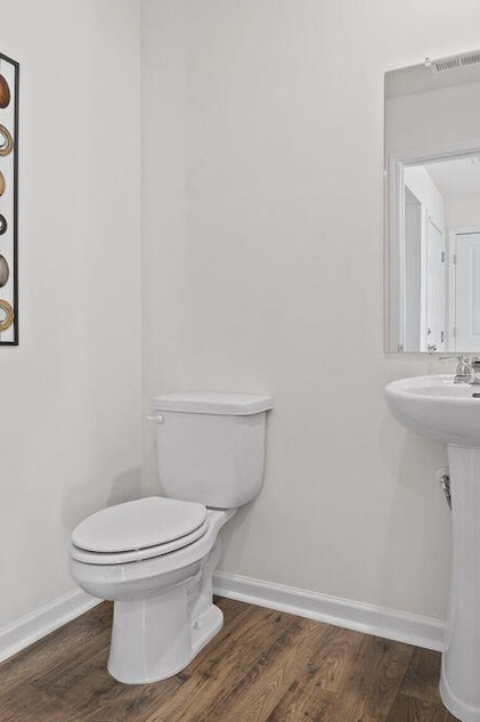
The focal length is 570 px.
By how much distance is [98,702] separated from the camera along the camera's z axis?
1613mm

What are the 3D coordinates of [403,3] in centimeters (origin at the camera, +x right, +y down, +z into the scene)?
(53, -117, 184)

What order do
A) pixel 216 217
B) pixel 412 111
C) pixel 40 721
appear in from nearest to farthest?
pixel 40 721
pixel 412 111
pixel 216 217

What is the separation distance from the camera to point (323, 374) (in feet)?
6.63

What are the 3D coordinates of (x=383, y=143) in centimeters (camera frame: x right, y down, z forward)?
(48, -73, 188)

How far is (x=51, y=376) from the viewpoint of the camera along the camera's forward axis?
2.04 metres

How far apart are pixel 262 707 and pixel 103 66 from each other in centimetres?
227

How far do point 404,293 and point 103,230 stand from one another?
3.86ft

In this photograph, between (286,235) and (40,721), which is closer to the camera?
(40,721)

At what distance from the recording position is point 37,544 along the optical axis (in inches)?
78.0

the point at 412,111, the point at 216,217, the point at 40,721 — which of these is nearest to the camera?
the point at 40,721

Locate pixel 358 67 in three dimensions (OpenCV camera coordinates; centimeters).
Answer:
(40, -100, 192)

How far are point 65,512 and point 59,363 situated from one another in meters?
0.54

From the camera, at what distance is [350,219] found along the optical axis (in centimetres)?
195

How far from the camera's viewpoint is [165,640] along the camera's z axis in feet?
5.67

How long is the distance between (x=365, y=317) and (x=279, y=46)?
1049 mm

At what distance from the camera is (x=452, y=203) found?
70.2 inches

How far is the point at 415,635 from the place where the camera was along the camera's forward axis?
1889mm

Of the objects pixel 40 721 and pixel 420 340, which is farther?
pixel 420 340

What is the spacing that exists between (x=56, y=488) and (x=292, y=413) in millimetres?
883

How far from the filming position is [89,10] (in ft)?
7.05

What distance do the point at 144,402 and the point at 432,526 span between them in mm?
1255
